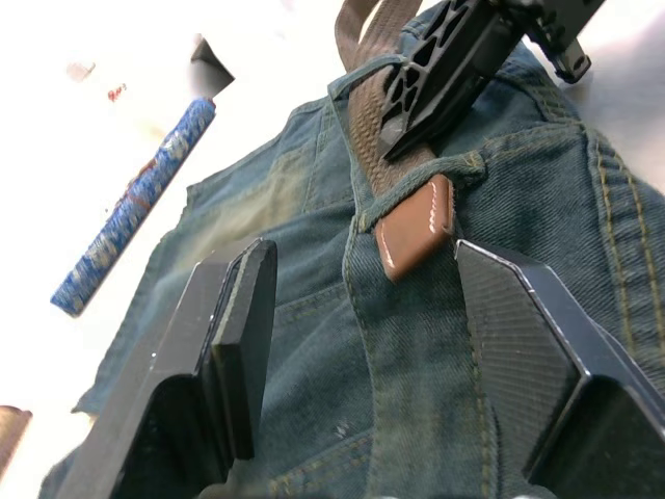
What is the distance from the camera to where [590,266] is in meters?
0.116

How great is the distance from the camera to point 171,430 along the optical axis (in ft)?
0.184

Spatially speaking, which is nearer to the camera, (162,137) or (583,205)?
(583,205)

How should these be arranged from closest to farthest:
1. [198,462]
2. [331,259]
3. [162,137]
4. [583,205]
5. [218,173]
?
[198,462]
[583,205]
[331,259]
[218,173]
[162,137]

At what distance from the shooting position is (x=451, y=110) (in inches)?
6.66

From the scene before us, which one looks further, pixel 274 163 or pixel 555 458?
pixel 274 163

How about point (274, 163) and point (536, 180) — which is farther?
point (274, 163)

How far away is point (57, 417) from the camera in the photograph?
378 mm

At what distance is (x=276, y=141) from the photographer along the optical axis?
0.403m

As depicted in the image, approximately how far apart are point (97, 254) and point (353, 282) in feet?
1.638

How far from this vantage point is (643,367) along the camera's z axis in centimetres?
9.9

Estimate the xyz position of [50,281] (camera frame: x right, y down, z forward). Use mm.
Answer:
(-389, 48, 558)

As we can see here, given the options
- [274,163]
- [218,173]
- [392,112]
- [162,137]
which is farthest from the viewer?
[162,137]

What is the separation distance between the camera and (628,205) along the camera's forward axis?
11.9cm

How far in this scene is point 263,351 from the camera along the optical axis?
73 millimetres

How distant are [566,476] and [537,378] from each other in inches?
0.60

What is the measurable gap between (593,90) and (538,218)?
8.6 centimetres

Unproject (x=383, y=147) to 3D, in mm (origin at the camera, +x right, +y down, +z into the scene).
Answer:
(25, -47, 190)

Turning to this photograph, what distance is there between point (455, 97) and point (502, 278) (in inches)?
4.65

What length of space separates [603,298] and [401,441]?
0.247 feet

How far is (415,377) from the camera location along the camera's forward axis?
0.460 feet

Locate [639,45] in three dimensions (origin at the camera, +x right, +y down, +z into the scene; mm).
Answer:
(134, -87, 173)

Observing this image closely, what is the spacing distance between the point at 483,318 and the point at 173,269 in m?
0.346
